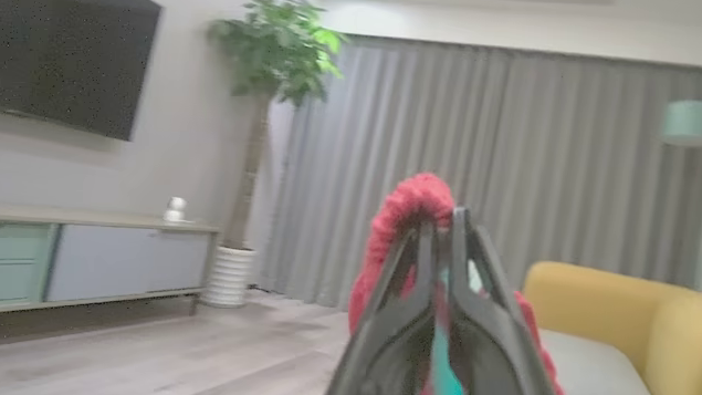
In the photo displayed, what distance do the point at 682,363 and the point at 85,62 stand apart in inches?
103.83

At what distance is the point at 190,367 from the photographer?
2.314 m

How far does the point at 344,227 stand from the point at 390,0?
5.658ft

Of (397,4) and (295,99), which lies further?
(397,4)

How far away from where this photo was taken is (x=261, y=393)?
2143 millimetres

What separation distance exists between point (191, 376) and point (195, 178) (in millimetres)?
1480

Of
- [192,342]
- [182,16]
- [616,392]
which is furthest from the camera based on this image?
[182,16]

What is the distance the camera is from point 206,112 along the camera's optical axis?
3401 mm

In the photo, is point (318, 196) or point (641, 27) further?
point (318, 196)

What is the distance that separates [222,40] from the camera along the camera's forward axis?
336.9 centimetres

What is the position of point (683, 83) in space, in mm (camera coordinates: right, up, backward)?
(2114, 729, -3177)

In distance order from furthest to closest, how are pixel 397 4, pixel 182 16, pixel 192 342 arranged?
pixel 397 4 > pixel 182 16 > pixel 192 342

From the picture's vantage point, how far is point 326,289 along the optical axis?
4016mm

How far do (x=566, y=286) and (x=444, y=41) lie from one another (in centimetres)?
202.6

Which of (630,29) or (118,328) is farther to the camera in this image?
(630,29)

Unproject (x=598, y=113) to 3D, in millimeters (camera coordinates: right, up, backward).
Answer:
(1618, 553, -3367)

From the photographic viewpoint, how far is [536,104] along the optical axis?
11.629 feet

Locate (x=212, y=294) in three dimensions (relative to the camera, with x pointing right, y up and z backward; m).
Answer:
(-0.802, -0.574, -3.407)

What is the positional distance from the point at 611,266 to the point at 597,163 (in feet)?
2.185

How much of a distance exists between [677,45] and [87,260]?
3459 millimetres

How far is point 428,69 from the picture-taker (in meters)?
3.908

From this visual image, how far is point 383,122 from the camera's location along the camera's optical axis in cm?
400.0

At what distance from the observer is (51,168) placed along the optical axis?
261.8cm
